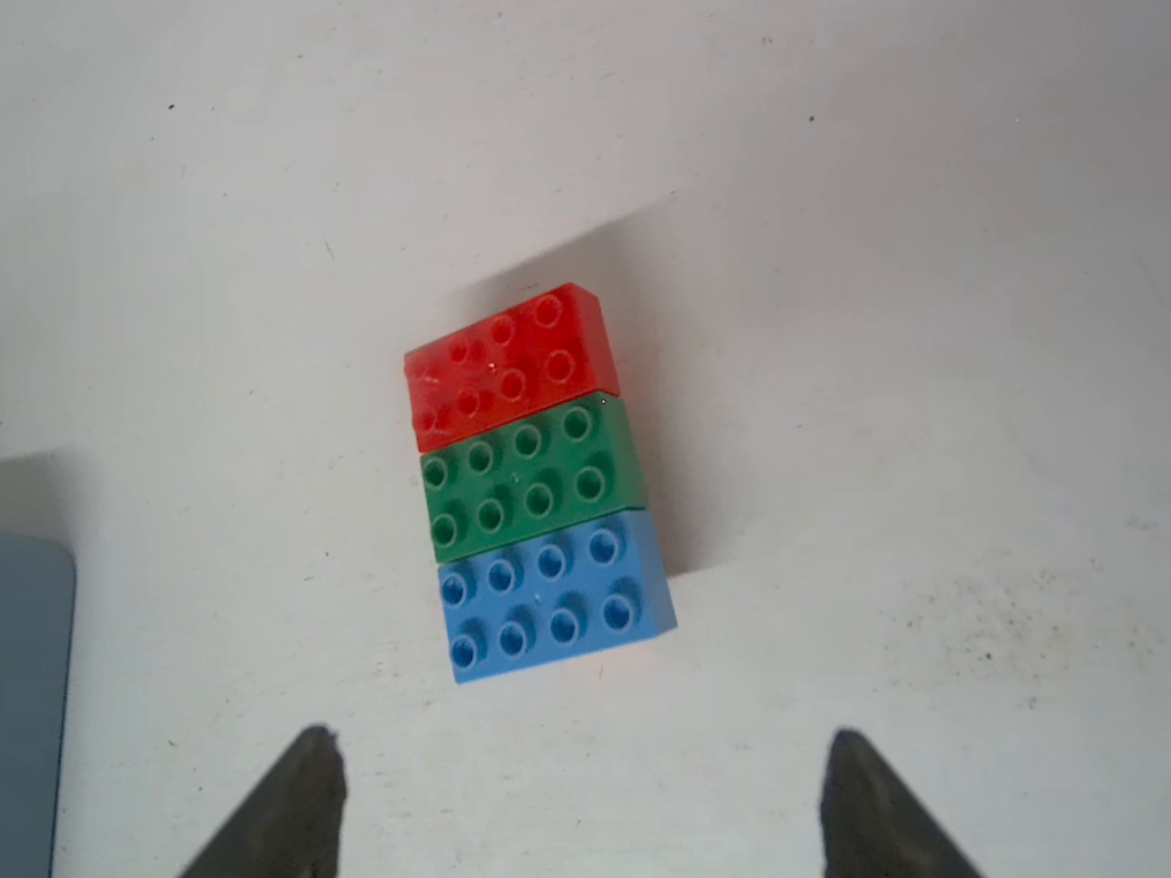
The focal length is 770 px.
1. Tell me the distance between the green brick located at 547,471 and the light blue lego brick located at 562,597. I need it in cm. No need to be exact. Just the number.
3
2. Actual length of the light blue lego brick located at 562,597, please. I need it in cm. No need to be exact. Just the number.
7
3. How long do you think the green brick located at 547,471 is, in cm? No need to be exact. Just the number.
7
4. How far off is the light blue lego brick located at 562,597 from whoever took this picture, in cm? No need to be exact. Just the number.
21
